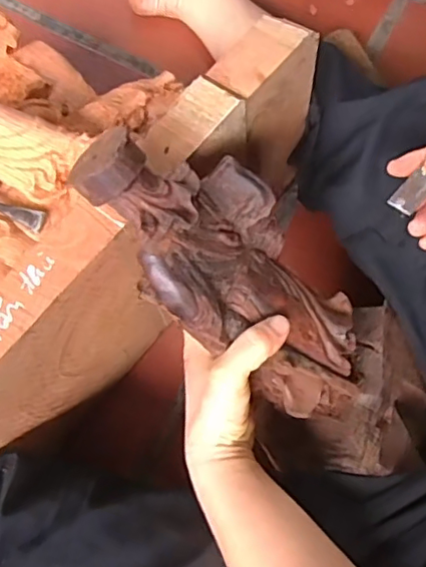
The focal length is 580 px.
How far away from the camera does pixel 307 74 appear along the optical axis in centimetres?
49.7

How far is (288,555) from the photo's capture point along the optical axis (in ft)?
1.076

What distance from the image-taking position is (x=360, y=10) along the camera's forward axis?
0.741 meters

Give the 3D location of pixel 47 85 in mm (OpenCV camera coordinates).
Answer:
(-161, -192, 572)

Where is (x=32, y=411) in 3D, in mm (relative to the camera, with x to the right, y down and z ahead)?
(-140, 100, 450)

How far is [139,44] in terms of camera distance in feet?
2.418

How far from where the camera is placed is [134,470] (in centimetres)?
50.7

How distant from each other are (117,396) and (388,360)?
256mm

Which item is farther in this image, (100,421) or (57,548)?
(100,421)

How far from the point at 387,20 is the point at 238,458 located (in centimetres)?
60.7

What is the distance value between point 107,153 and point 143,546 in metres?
0.253

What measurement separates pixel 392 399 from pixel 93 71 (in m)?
0.514

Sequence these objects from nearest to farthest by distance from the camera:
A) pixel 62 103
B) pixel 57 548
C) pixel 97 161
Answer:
pixel 97 161, pixel 57 548, pixel 62 103

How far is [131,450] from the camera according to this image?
20.49 inches

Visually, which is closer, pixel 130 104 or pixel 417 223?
pixel 417 223

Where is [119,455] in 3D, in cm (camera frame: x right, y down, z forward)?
(-8.3, 15.3, 51.1)

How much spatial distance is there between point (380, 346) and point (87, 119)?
316 millimetres

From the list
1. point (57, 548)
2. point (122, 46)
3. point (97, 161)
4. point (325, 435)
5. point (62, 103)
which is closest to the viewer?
point (97, 161)

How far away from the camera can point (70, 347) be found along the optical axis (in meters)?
0.437

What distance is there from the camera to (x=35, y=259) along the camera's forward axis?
0.389m

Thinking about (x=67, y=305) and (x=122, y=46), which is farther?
(x=122, y=46)

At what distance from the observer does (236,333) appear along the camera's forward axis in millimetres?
387

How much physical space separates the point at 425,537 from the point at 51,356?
10.94 inches
